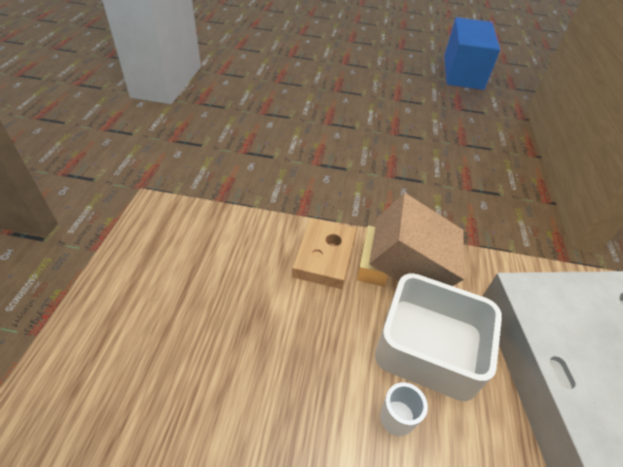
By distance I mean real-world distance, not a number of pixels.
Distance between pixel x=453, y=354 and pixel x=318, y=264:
6.1 inches
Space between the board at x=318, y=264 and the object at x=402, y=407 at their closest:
4.7 inches
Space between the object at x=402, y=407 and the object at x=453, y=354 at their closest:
0.8 inches
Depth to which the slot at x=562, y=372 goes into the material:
0.3 inches
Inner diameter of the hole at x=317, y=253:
0.5 inches
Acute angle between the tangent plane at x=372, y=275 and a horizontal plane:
90°
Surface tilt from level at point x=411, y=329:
0°
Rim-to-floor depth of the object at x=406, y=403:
1.2 inches
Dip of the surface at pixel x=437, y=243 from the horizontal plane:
26°
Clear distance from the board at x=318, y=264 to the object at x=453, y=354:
2.0 inches
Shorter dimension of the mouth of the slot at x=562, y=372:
0.5 inches
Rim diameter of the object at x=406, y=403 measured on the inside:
1.0 inches
